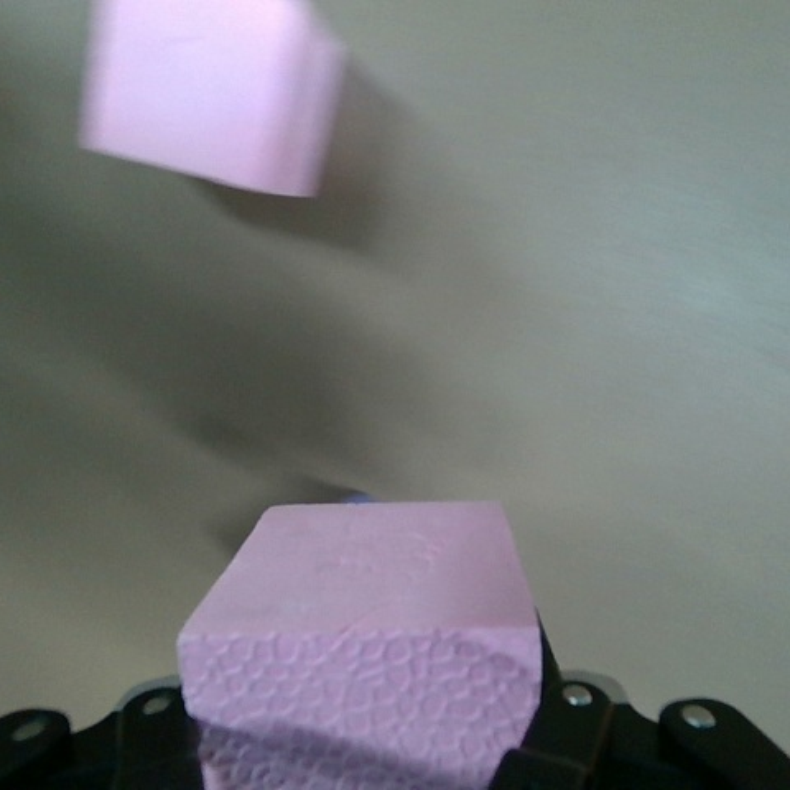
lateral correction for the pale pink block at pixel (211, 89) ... left
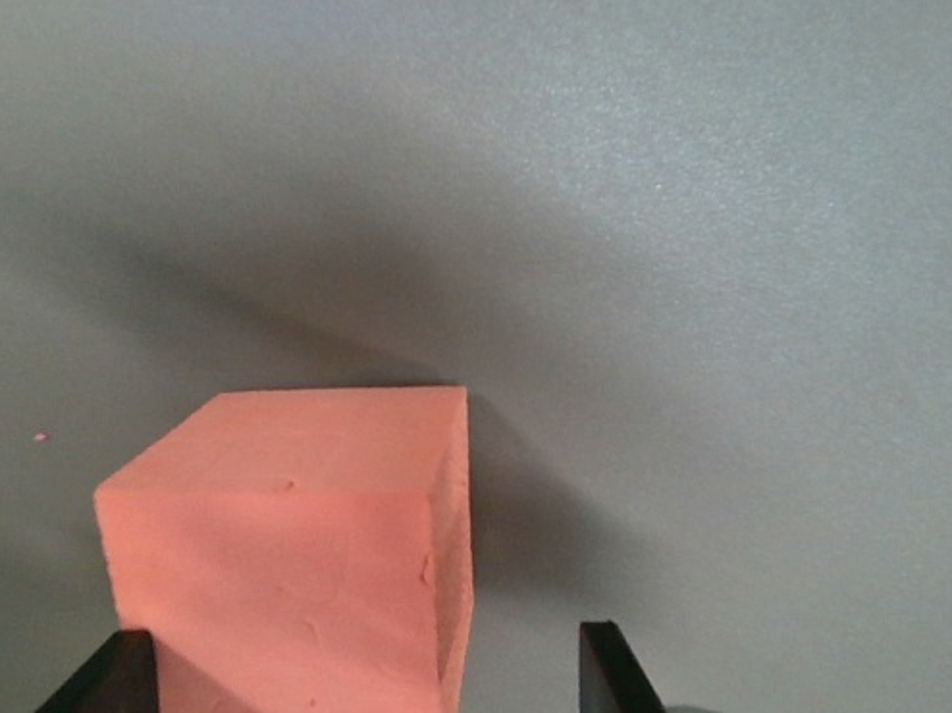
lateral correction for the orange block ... left
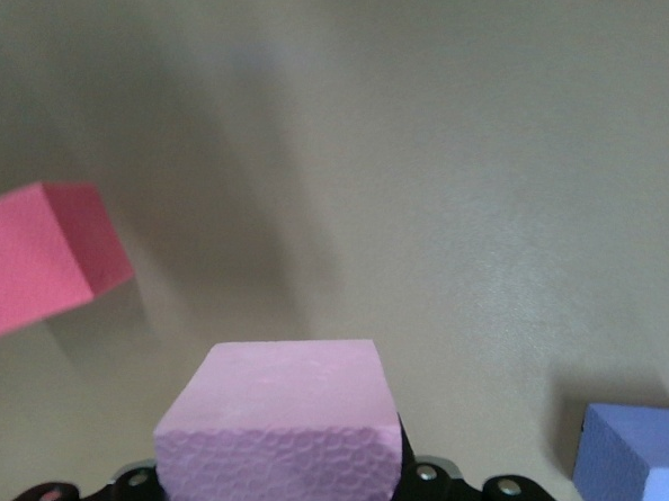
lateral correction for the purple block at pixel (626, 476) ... right
